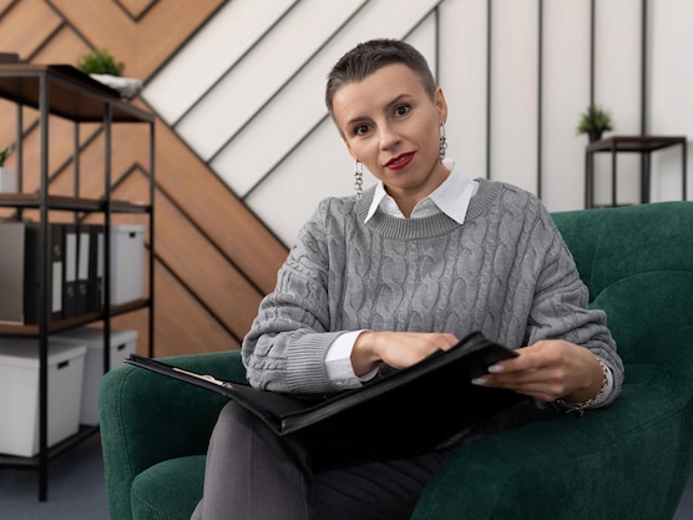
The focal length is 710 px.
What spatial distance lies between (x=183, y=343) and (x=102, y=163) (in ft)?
3.03

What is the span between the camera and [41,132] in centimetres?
204

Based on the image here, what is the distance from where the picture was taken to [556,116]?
3207 millimetres

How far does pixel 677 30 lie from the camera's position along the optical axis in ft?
9.57

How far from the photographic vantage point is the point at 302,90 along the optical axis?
3263 millimetres

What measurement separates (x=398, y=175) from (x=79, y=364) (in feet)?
5.38

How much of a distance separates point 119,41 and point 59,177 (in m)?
0.70

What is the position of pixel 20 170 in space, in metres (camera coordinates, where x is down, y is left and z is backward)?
(-0.34, 1.22, -2.62)

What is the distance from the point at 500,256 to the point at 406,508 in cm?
40

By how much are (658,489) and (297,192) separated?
245 cm

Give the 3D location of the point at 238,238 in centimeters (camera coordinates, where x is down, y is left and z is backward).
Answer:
(-10, 50, -329)

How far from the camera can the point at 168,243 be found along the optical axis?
3293mm

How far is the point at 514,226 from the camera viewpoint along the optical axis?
1.12 m

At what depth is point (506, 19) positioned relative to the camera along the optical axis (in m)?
3.18

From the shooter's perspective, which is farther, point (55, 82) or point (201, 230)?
point (201, 230)

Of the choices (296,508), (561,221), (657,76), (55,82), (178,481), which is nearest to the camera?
(296,508)

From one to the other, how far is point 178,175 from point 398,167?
234 cm

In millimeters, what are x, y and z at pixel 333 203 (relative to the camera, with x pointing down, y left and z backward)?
(-99, 23, -1249)

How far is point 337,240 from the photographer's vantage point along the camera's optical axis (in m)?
1.19

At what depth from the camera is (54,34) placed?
331 cm

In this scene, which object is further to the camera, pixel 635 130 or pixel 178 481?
pixel 635 130

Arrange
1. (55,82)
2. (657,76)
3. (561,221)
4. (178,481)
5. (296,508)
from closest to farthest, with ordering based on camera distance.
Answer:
(296,508)
(178,481)
(561,221)
(55,82)
(657,76)

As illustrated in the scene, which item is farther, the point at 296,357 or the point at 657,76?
the point at 657,76
